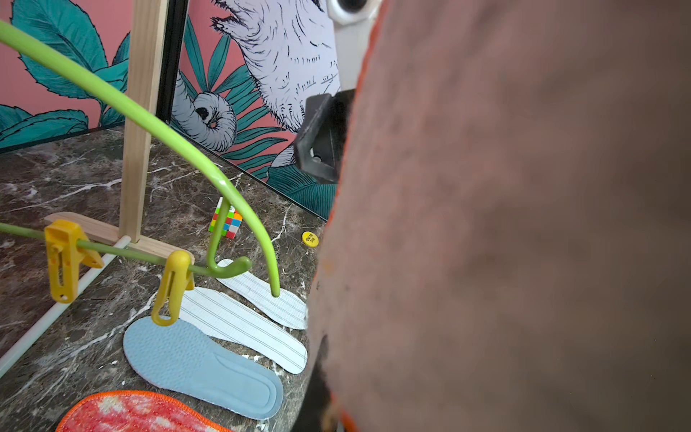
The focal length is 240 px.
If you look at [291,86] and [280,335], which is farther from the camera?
[291,86]

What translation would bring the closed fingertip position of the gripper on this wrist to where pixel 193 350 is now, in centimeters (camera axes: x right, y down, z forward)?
(-22.1, 15.0, 27.0)

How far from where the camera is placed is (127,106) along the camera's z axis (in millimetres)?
121

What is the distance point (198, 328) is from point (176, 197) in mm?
304

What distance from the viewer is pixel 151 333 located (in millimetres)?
356

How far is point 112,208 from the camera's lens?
1.524 ft

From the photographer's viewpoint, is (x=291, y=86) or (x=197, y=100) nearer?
(x=291, y=86)

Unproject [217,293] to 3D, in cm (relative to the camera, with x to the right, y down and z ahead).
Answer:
(-22.5, 14.6, 44.9)

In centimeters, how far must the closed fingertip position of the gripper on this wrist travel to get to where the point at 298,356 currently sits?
40.4

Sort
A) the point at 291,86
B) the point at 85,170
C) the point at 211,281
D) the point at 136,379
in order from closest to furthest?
1. the point at 136,379
2. the point at 211,281
3. the point at 85,170
4. the point at 291,86

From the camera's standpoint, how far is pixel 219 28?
659 millimetres

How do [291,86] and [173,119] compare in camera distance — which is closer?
[291,86]

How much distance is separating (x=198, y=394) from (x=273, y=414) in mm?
109

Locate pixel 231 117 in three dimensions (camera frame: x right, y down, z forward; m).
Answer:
(-0.339, -0.271, 0.764)

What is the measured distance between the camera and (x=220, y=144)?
0.81m

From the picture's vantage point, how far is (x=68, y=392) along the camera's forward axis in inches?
11.18

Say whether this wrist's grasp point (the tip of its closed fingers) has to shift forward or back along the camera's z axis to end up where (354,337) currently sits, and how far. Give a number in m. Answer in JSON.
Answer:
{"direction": "back", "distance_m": 0.032}

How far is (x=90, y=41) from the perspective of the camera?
520 millimetres

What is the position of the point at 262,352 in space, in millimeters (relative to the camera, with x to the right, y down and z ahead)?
(-131, 228, 412)

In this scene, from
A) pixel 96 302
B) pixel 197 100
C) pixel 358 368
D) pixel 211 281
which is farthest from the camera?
pixel 197 100

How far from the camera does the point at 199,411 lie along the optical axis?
12.84 inches

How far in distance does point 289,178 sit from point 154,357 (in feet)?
1.87

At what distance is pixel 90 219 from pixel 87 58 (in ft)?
1.20

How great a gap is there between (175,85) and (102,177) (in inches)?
15.36

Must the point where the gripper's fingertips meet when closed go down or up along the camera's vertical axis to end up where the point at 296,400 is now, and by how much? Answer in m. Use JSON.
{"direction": "down", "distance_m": 0.238}

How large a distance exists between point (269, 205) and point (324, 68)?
383 mm

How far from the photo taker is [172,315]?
0.17m
